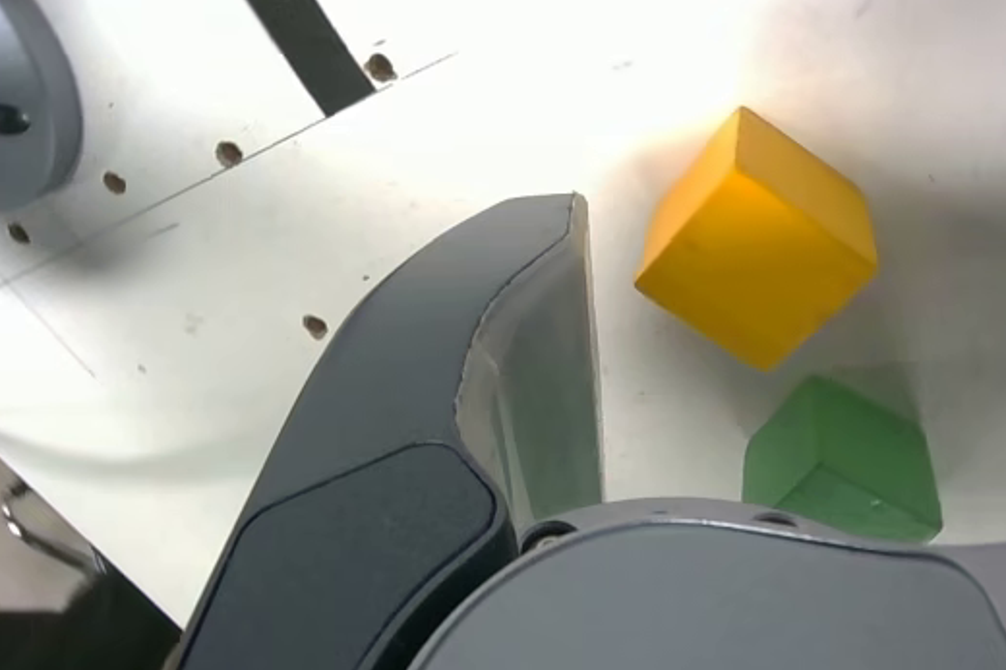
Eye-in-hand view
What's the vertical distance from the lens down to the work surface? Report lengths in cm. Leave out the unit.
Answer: 19.0
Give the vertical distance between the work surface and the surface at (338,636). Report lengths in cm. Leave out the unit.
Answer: 16.1
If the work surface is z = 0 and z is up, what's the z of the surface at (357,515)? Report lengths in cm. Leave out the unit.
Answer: 15.0
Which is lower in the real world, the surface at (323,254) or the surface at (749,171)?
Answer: surface at (323,254)
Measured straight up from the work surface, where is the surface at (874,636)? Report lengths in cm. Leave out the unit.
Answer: 15.6
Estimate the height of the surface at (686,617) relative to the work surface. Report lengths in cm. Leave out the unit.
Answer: 15.7
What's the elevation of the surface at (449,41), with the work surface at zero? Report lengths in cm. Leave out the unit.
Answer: 0.0
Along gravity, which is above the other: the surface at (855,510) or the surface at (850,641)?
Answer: surface at (850,641)
